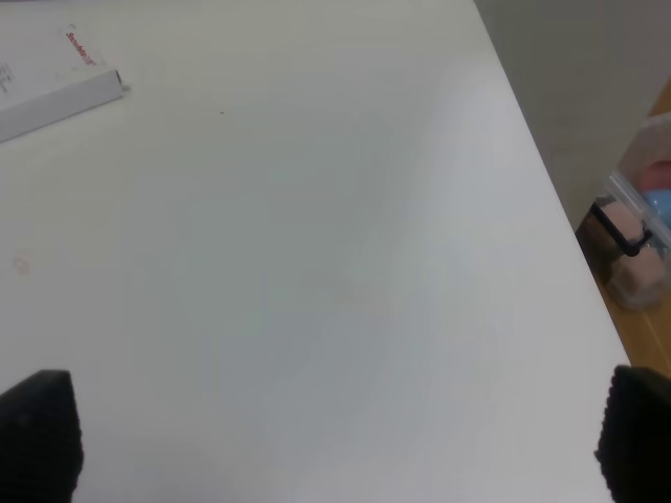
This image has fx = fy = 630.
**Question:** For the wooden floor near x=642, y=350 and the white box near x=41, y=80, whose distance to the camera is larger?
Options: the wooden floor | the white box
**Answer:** the wooden floor

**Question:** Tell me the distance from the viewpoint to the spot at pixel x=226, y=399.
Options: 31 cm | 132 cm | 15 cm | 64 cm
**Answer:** 31 cm

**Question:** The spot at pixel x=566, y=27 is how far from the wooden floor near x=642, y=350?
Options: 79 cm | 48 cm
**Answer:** 79 cm

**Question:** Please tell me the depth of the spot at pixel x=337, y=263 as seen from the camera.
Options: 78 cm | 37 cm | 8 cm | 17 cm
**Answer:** 37 cm

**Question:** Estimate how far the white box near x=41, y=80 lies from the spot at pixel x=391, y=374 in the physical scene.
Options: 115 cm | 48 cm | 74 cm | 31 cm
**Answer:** 31 cm

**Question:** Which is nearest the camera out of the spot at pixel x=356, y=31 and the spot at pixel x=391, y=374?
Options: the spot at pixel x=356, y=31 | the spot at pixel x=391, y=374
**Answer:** the spot at pixel x=391, y=374

